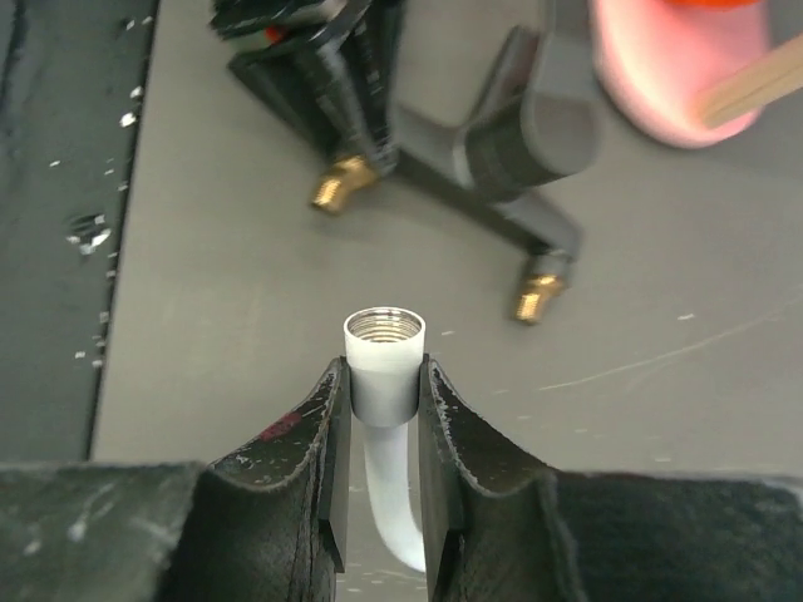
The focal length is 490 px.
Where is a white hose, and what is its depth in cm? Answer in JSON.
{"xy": [383, 335], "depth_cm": 14.0}
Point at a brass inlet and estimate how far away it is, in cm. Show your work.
Pixel: (349, 174)
Edges: (315, 207), (366, 162)
Size in pixels = √((366 − 315)² + (207 − 162)²) = 68 px
Physical size ≈ 3.7 cm
Distance from the camera = focal length × physical size / size in pixels = 490 × 3.7 / 68 = 26.7 cm
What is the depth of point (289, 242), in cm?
29.1
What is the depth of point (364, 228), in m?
0.308
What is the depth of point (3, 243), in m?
0.239
